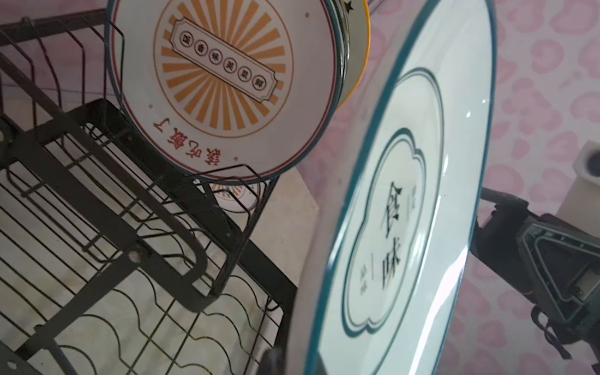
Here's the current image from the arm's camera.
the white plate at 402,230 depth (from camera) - 15.6 centimetres
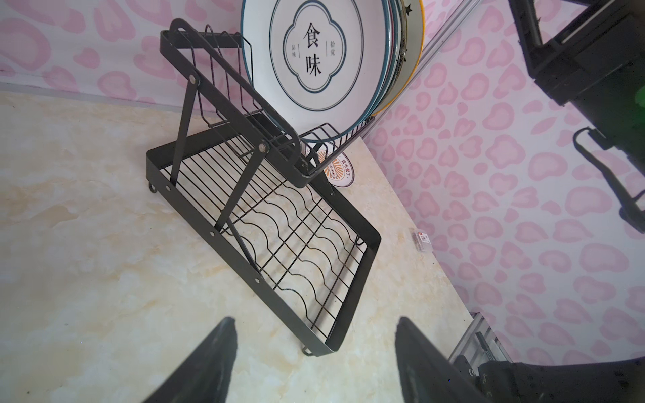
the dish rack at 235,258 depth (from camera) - 34.4 centimetres
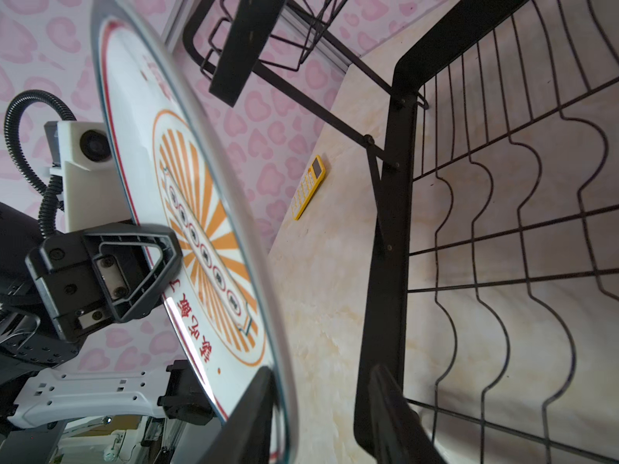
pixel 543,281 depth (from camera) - 17.1 centimetres
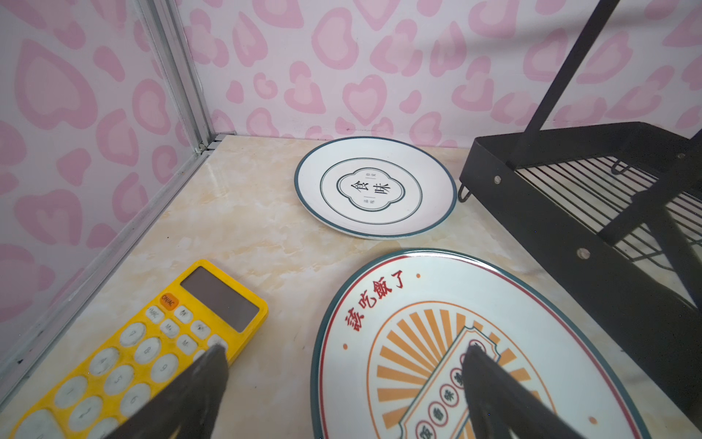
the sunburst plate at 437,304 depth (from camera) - 21.1 centimetres
